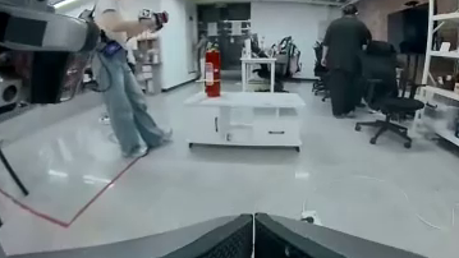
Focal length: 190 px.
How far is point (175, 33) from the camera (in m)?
4.448
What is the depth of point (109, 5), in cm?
99.3
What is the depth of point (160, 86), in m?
4.148
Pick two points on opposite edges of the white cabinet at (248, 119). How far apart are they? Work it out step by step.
Real span ~ 96.3 cm
Edges: (182, 116), (299, 122)
Span in pixels = sqrt((299 - 182)**2 + (122 - 116)**2) = 117 px
